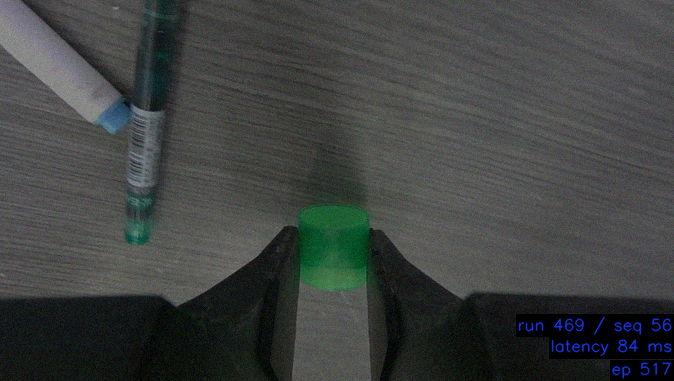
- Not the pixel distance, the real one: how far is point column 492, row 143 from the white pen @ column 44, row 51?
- 15.1 cm
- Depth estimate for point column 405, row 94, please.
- 13.3 cm
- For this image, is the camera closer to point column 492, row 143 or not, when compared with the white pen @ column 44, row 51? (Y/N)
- N
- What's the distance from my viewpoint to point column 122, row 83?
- 12.1 cm
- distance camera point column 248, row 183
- 14.7 cm
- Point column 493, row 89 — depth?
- 13.6 cm
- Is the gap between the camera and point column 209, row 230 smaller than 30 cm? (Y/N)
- Y
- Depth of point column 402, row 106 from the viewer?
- 13.6 cm
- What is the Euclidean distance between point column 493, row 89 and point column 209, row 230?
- 12.3 cm
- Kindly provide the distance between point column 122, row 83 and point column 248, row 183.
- 5.4 cm
